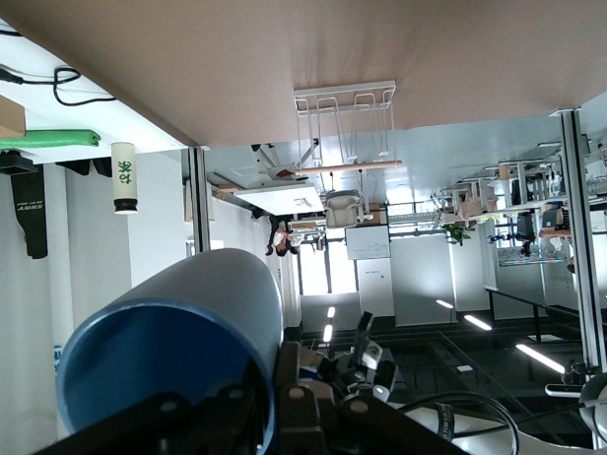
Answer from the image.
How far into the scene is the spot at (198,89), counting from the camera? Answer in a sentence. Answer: It's 80.9 cm away.
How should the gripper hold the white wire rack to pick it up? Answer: Grip it gently by one of its thin bars and lift it level.
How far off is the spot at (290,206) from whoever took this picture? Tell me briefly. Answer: Around 303.3 cm.
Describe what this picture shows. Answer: It is an upside-down view of a large indoor workspace, with a gripper by a grey cylindrical object that is blue inside, a brown tabletop with a white wire rack, and desks, chairs and ceiling lights beyond.
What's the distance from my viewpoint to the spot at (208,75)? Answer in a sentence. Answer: It's 75.0 cm away.
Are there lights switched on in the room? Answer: Yes, several ceiling lights are on.
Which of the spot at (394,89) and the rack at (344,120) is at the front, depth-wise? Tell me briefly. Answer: The spot at (394,89), I think.
